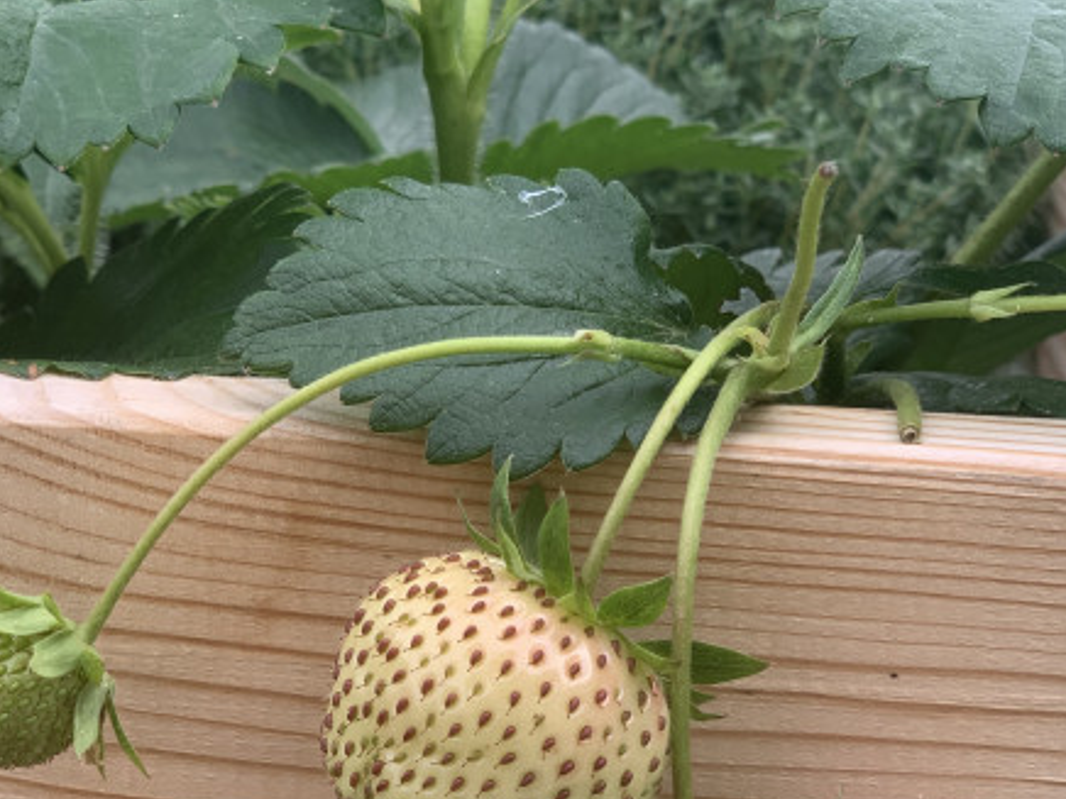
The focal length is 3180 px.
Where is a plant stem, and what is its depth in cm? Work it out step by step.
Position in the image: (350, 375)
Endpoints: (81, 629), (673, 345)
Apparent size = sqrt((673 - 81)^2 + (629 - 345)^2) = 657 px
Physical size: about 6.5 cm
Depth = focal length * physical size / apparent size = 3180 * 6.5 / 657 = 31.5 cm
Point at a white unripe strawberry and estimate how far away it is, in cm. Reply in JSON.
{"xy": [487, 729], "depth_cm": 29.4}
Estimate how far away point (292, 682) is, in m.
0.349
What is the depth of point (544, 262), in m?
0.348
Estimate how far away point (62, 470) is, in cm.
34.3
